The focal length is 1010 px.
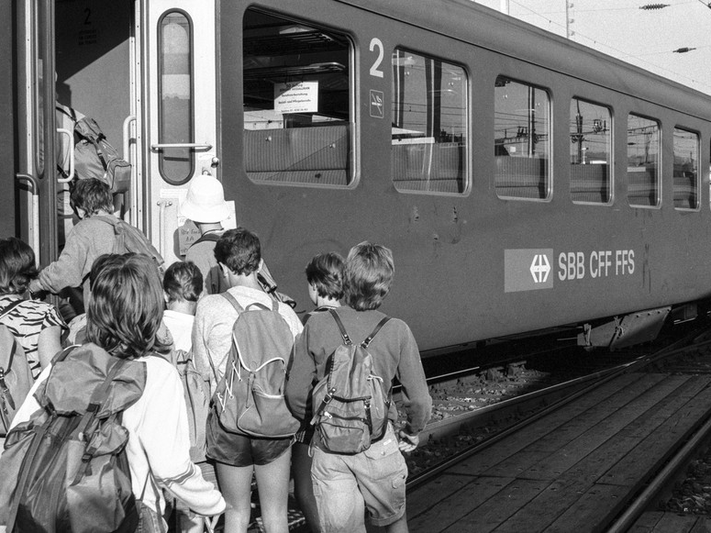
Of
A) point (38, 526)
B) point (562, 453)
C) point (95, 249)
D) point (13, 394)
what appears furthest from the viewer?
point (562, 453)

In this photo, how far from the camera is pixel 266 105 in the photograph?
18.3 feet

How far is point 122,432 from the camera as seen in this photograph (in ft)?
7.83

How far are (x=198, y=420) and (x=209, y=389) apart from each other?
0.24 metres

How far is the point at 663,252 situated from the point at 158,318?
8.23m

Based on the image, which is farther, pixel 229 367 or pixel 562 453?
pixel 562 453

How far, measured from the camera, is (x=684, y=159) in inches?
409

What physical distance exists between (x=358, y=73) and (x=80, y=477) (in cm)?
401

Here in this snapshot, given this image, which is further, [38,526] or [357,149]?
[357,149]

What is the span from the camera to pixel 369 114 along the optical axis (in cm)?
602

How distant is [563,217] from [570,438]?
2211 mm

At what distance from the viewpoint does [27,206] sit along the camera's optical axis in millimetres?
4407

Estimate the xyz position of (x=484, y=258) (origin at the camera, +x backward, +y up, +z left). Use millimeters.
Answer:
(-7150, 58, -916)

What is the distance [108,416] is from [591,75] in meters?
6.91

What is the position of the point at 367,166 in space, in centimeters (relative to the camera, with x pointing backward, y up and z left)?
(-602, 60, -7)

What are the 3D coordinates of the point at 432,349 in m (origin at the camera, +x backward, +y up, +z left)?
(-6.85, -0.56, -0.52)

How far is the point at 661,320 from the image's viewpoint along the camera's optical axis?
10.8 meters

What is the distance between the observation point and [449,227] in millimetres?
6760

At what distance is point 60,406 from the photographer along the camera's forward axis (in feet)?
7.82

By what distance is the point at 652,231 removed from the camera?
9.71 meters

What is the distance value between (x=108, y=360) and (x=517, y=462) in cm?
383

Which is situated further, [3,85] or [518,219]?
[518,219]

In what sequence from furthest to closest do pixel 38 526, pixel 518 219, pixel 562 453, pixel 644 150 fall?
1. pixel 644 150
2. pixel 518 219
3. pixel 562 453
4. pixel 38 526
